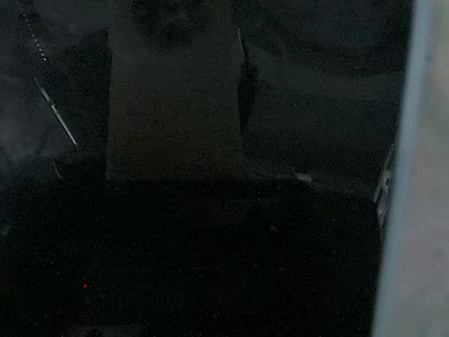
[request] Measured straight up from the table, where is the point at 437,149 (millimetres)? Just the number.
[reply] 0
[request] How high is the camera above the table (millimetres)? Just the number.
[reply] 79
